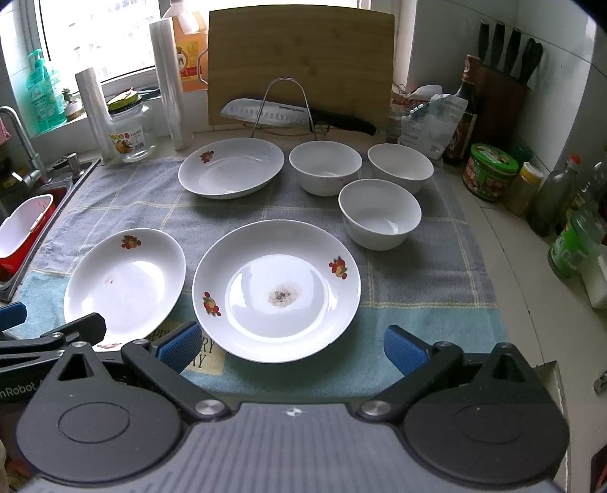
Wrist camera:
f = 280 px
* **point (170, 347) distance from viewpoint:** 10.0 centimeters
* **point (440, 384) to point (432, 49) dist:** 63.8 centimeters
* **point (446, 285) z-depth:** 32.4 centimeters
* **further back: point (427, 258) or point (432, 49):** point (432, 49)
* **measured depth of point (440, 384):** 6.8 centimeters
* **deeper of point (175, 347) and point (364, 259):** point (364, 259)
